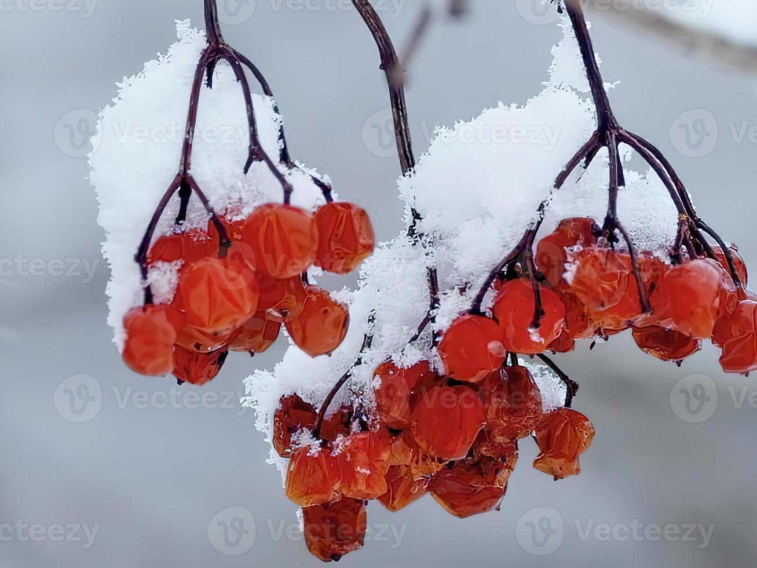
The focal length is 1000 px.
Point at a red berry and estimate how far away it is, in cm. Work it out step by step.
Location: (692, 298)
Edge pixels: (643, 323), (729, 279)
Apparent size = √((729 - 643)² + (323 - 279)²) = 97 px
Actual size ≈ 1.1 cm
Depth = focal length × actual size / apparent size = 1000 × 1.1 / 97 = 11.3 cm
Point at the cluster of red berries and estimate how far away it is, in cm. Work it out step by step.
Location: (418, 447)
Edge pixels: (286, 477), (584, 416)
Apparent size = √((584 - 286)² + (477 - 416)²) = 304 px
Actual size ≈ 3.9 cm
Depth = focal length × actual size / apparent size = 1000 × 3.9 / 304 = 12.8 cm
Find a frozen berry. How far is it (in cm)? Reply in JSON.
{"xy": [281, 239], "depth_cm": 10.6}
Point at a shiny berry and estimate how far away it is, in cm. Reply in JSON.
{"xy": [217, 294], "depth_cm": 10.4}
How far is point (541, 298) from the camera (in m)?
0.113
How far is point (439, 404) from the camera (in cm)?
12.0
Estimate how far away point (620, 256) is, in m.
0.114
